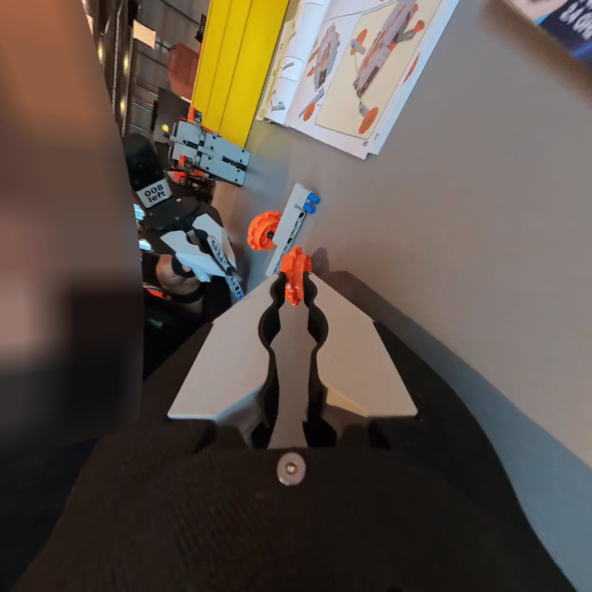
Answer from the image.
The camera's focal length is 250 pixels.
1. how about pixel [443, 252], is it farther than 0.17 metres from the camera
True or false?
False.
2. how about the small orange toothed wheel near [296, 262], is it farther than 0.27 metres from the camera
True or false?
False.
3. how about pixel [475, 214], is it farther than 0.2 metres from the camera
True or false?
False.
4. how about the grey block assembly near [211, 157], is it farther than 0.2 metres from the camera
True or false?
True.
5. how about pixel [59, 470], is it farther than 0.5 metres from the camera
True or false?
False.
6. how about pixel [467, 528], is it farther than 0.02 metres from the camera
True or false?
True.
